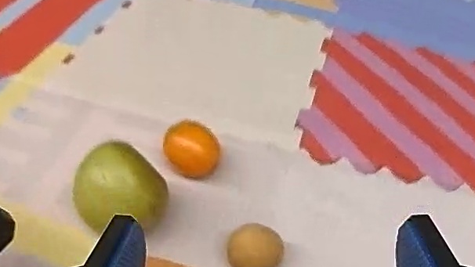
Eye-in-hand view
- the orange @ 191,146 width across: 2.9 centimeters
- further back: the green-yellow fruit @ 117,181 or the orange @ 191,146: the orange
